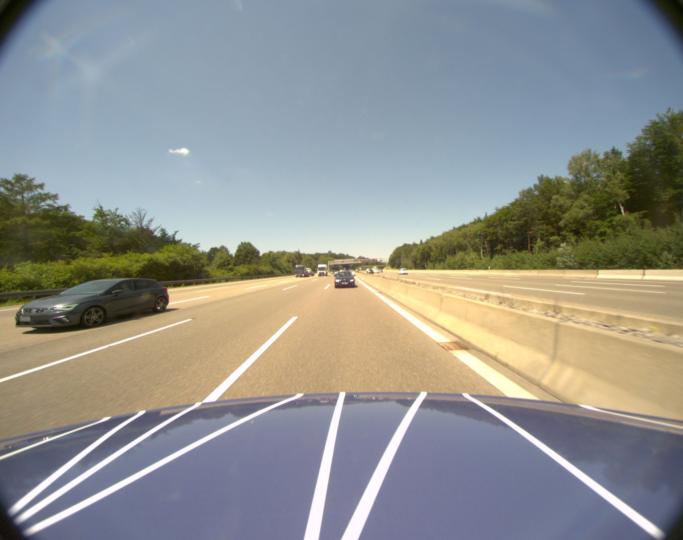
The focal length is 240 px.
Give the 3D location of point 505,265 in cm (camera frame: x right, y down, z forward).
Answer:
(3996, -165, 5878)

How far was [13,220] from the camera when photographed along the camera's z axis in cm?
3040

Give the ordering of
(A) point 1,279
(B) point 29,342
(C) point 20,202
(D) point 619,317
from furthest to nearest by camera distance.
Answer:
(C) point 20,202
(A) point 1,279
(D) point 619,317
(B) point 29,342

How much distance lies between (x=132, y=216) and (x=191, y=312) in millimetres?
57114

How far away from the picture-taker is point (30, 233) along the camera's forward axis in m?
32.5

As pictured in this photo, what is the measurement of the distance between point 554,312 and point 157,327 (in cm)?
1320

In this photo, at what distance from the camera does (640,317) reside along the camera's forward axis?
23.4 ft

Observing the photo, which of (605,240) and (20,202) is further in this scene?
(605,240)

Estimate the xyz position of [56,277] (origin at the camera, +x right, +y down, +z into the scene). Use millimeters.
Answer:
(-23934, 379, 20052)

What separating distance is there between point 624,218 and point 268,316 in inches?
2385

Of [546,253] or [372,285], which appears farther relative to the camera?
[546,253]

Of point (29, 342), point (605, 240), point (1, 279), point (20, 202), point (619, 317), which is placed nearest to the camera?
point (29, 342)

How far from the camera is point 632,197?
144 ft

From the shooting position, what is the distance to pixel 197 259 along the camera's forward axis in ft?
127

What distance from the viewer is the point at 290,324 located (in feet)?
24.7

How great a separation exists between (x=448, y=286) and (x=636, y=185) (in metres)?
52.8

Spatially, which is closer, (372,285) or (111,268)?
(372,285)

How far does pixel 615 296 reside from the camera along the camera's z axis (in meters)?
11.7

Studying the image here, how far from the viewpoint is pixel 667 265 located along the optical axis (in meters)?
30.6

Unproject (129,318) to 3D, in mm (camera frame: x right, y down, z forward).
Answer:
(-8304, 1763, 9334)

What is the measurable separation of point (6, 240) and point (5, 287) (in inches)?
1202

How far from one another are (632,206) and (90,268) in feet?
266

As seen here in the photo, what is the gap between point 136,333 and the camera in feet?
22.9
